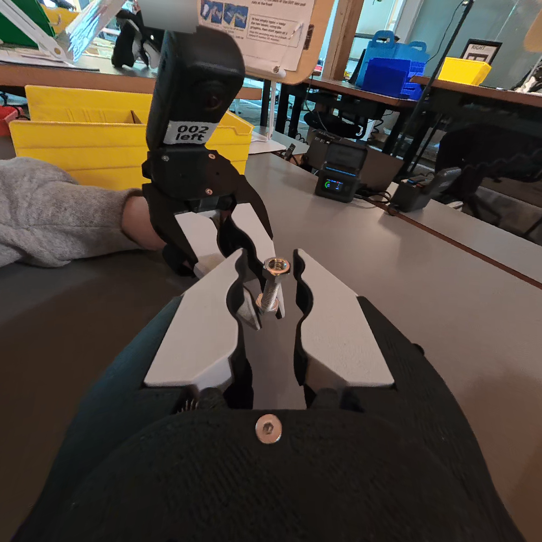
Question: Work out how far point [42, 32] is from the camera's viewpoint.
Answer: 0.438 m

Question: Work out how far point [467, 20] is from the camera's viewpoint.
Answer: 2.454 m

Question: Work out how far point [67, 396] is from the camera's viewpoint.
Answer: 0.156 m

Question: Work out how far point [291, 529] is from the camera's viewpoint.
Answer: 0.038 m

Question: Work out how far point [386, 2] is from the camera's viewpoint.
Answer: 3.013 m

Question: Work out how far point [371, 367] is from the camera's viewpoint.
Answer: 0.067 m

